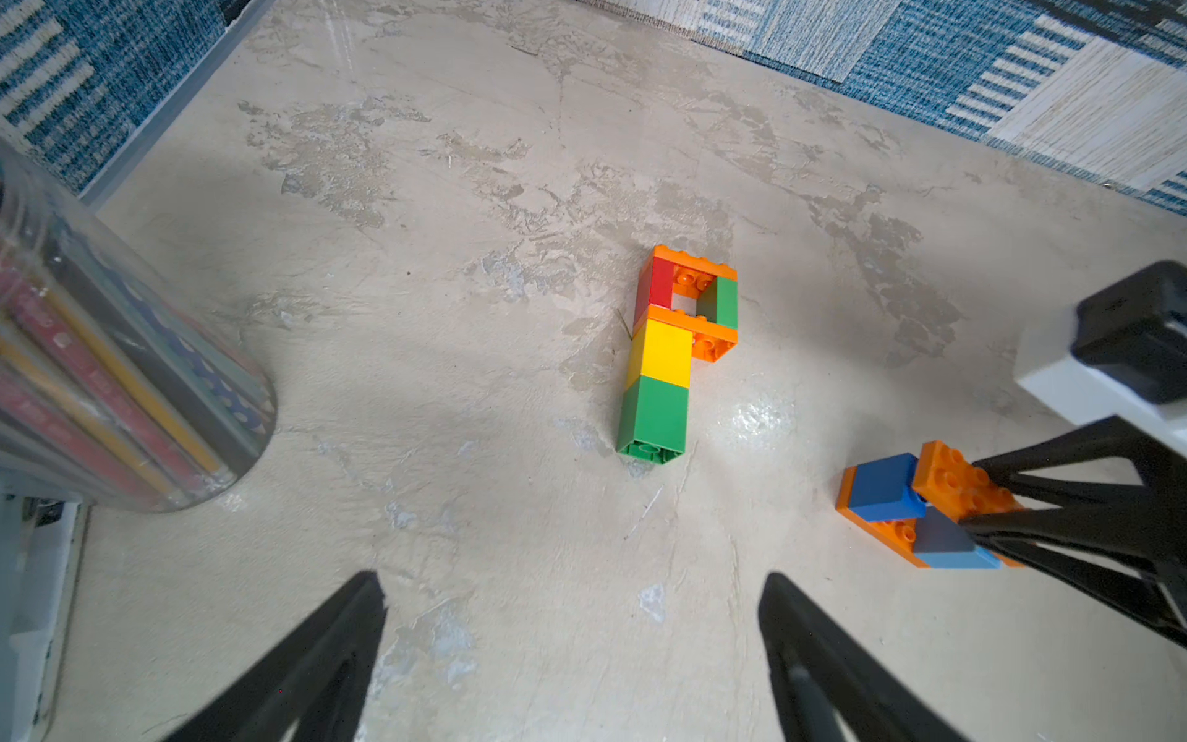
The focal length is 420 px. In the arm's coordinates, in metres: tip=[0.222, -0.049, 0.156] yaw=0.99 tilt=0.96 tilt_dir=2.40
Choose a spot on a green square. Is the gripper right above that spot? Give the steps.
Green square: at (725, 298)
Going straight down, the gripper lands at: (516, 590)
Gap right in the image ≈ 0.132 m
Gap up in the image ≈ 0.168 m
Image right, in the arm's axes = (cos(yaw), sin(yaw)) = (cos(0.99), sin(0.99)) = (0.549, 0.836)
Image up, in the arm's axes = (-sin(yaw), cos(yaw)) = (-0.836, 0.549)
Move = gap right × image right + gap up × image up = 0.132 × (0.549, 0.836) + 0.168 × (-0.836, 0.549) = (-0.068, 0.203) m
Target = tip + move = (0.222, -0.049) + (-0.068, 0.203) = (0.154, 0.154) m
Distance to move = √((-0.068)² + 0.203²) = 0.214 m
Lined up (within 0.02 m)? 0.214 ≥ 0.02, so no
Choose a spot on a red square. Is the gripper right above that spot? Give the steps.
Red square: at (655, 285)
Going straight down, the gripper lands at: (516, 590)
Gap right in the image ≈ 0.081 m
Gap up in the image ≈ 0.172 m
Image right, in the arm's axes = (cos(yaw), sin(yaw)) = (cos(0.99), sin(0.99)) = (0.549, 0.836)
Image up, in the arm's axes = (-sin(yaw), cos(yaw)) = (-0.836, 0.549)
Move = gap right × image right + gap up × image up = 0.081 × (0.549, 0.836) + 0.172 × (-0.836, 0.549) = (-0.099, 0.162) m
Target = tip + move = (0.222, -0.049) + (-0.099, 0.162) = (0.123, 0.113) m
Distance to move = √((-0.099)² + 0.162²) = 0.190 m
Lined up (within 0.02 m)? 0.190 ≥ 0.02, so no
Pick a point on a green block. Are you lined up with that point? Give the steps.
Green block: at (658, 413)
Going straight down, the gripper lands at: (516, 590)
Gap right in the image ≈ 0.075 m
Gap up in the image ≈ 0.085 m
Image right, in the arm's axes = (cos(yaw), sin(yaw)) = (cos(0.99), sin(0.99)) = (0.549, 0.836)
Image up, in the arm's axes = (-sin(yaw), cos(yaw)) = (-0.836, 0.549)
Move = gap right × image right + gap up × image up = 0.075 × (0.549, 0.836) + 0.085 × (-0.836, 0.549) = (-0.030, 0.109) m
Target = tip + move = (0.222, -0.049) + (-0.030, 0.109) = (0.192, 0.060) m
Distance to move = √((-0.030)² + 0.109²) = 0.113 m
Lined up (within 0.02 m)? 0.113 ≥ 0.02, so no
